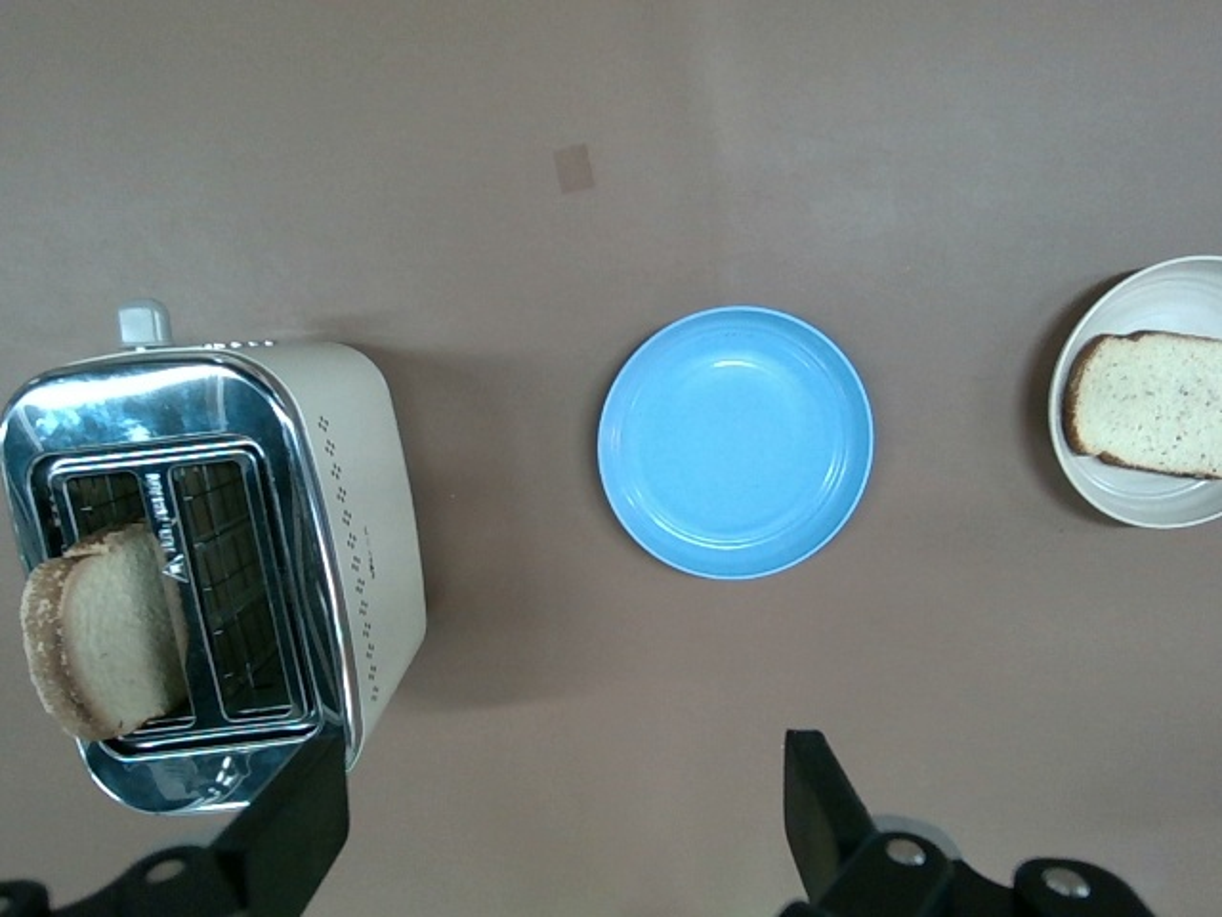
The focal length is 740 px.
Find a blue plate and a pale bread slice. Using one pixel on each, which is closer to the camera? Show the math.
Blue plate: at (736, 430), depth ≈ 54.5 cm
Pale bread slice: at (104, 629), depth ≈ 35.4 cm
Compare the depths: 35.4 < 54.5
Closer to the camera: pale bread slice
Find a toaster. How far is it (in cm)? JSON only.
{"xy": [256, 449], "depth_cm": 36.3}
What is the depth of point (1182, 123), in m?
0.522
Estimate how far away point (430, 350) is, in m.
0.536
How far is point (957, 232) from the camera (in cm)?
53.2
